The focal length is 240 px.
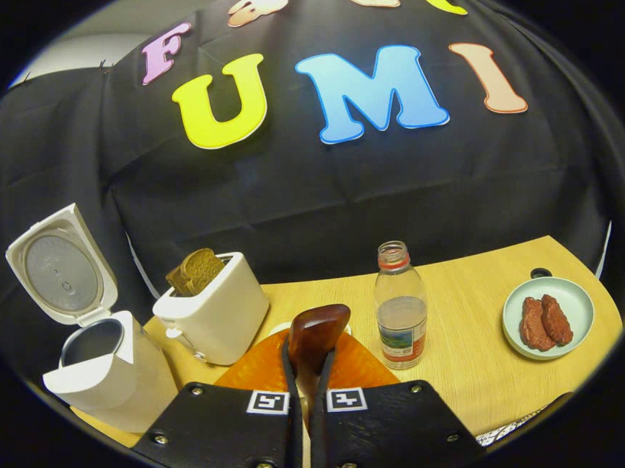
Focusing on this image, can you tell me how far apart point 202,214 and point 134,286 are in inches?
18.89

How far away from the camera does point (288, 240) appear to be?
0.658 meters

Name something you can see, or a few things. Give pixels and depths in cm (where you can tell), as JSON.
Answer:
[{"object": "water bottle", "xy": [402, 306]}, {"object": "wooden spoon", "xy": [313, 331], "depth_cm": 9.6}, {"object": "tabletop", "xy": [475, 371]}]

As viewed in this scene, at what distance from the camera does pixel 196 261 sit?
370 millimetres

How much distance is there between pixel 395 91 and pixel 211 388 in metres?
0.668

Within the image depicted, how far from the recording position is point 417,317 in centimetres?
22.3

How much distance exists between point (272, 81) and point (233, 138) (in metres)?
0.215

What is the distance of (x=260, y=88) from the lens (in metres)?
0.507

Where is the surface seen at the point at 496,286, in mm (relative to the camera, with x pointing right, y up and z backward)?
(362, -119, -339)

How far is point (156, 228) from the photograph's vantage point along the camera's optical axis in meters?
0.691

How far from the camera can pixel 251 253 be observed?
69.5cm

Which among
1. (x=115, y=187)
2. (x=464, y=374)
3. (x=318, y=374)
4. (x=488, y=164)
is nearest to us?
(x=318, y=374)

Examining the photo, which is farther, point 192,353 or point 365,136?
point 365,136

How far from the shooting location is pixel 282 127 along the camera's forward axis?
54.6 centimetres

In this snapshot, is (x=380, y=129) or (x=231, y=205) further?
(x=231, y=205)

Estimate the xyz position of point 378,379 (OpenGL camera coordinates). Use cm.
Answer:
(2.9, -7.2, -8.0)

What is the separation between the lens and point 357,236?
61.5 centimetres

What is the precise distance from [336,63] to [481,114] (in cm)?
41.6
